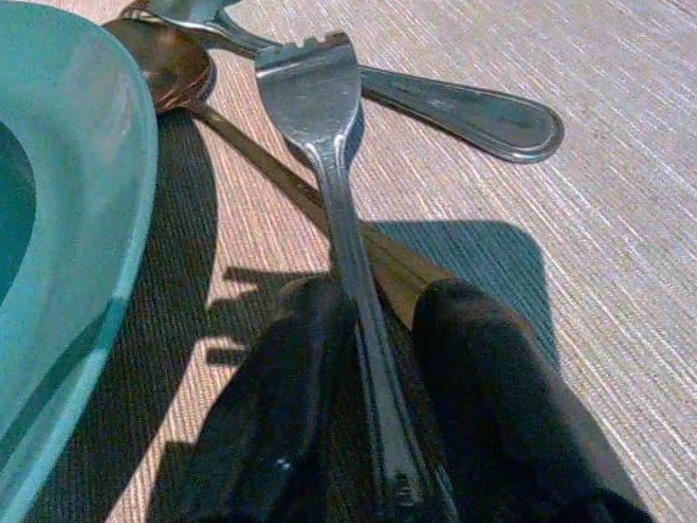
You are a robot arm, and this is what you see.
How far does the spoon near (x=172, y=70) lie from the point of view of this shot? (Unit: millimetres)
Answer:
164 millimetres
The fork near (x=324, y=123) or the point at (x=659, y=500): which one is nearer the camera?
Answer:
the point at (x=659, y=500)
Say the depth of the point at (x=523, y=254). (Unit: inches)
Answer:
4.7 inches
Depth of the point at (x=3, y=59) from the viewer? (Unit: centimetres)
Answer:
14.9 centimetres
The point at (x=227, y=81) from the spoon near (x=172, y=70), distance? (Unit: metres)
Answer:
0.018 metres
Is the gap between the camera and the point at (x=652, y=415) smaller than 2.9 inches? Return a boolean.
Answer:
false
